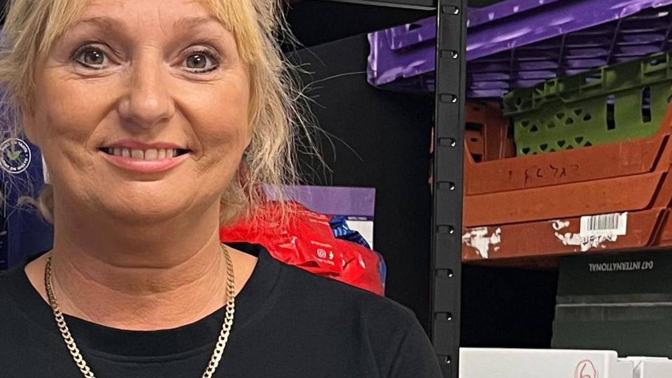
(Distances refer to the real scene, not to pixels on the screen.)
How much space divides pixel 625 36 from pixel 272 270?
3.45ft

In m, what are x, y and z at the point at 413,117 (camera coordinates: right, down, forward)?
(0.15, -0.13, 2.67)

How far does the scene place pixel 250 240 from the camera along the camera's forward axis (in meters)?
1.63

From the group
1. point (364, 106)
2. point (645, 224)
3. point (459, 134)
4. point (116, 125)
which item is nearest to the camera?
point (116, 125)

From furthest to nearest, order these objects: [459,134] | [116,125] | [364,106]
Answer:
[364,106] → [459,134] → [116,125]

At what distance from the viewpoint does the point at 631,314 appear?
235cm

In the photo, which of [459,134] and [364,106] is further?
[364,106]

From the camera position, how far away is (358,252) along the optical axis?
167 cm

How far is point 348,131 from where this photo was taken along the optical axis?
2.62m

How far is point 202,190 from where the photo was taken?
1.22 m

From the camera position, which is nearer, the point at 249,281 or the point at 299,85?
the point at 249,281

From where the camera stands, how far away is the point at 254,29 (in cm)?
127

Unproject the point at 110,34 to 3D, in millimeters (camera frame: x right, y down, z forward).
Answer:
(-193, -132, 1212)

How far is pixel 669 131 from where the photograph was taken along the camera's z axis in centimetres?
218

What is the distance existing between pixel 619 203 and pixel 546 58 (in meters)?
0.29

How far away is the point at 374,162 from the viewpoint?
2613 millimetres

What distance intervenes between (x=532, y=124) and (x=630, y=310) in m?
0.41

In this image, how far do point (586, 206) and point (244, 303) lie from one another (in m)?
1.14

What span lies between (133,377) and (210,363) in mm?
70

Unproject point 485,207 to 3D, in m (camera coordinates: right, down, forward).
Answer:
(0.27, 0.03, 2.59)

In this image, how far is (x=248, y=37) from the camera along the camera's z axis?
49.6 inches

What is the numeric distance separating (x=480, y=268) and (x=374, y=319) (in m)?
1.53

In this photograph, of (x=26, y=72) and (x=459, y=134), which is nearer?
(x=26, y=72)
